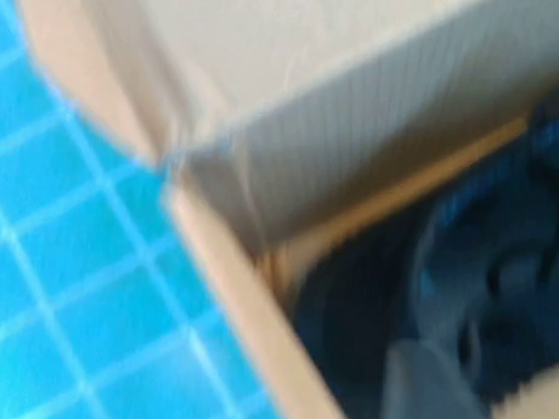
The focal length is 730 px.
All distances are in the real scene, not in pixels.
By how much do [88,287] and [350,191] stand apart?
0.386 ft

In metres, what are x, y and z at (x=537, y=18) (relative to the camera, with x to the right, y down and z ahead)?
(0.076, -0.057, 0.227)

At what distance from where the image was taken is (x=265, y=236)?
28.3 centimetres

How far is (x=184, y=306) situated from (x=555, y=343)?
14.4cm

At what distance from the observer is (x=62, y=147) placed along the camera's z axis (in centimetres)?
32.5

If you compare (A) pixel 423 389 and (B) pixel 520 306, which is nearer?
(A) pixel 423 389

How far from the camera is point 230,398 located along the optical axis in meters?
0.289

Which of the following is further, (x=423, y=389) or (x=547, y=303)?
(x=547, y=303)

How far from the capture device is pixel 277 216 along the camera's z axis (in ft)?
0.886

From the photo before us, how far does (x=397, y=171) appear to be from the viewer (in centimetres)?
29.1

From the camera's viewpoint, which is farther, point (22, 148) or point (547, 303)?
point (22, 148)

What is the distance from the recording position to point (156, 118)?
20.4 cm

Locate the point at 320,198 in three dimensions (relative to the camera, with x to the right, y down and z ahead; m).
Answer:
(0.015, -0.004, 0.275)

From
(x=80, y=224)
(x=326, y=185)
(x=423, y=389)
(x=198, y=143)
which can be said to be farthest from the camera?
(x=80, y=224)

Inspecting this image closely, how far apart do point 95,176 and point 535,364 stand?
194 mm

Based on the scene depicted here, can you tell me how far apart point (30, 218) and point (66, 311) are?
46mm

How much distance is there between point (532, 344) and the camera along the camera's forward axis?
277mm

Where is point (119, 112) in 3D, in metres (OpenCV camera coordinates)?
(-0.045, -0.027, 0.205)

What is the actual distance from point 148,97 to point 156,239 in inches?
4.33

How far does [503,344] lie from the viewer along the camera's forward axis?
275 millimetres

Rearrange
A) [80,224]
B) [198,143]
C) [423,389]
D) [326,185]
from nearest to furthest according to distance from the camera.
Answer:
[423,389] < [198,143] < [326,185] < [80,224]

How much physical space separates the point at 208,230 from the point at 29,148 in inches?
6.77

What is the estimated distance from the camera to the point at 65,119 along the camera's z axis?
1.077 feet
